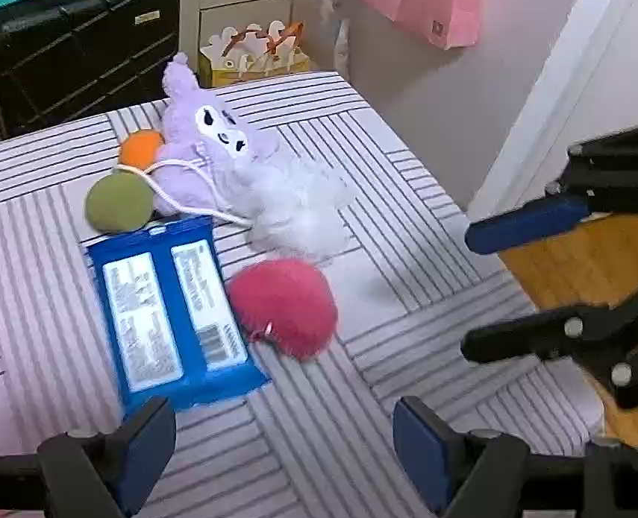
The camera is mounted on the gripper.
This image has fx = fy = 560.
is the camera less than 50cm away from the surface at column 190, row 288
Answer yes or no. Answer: yes
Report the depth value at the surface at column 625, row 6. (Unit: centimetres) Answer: 75.5cm or so.
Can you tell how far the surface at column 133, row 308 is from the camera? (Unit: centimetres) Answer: I'd estimate 30.4cm.
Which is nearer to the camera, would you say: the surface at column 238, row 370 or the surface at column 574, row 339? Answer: That's the surface at column 574, row 339.
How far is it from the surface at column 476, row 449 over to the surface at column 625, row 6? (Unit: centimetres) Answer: The distance is about 93.1cm.
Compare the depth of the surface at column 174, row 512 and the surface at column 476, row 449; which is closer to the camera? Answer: Closer: the surface at column 476, row 449
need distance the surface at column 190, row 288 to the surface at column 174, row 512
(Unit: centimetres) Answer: Roughly 12.8cm in a straight line.
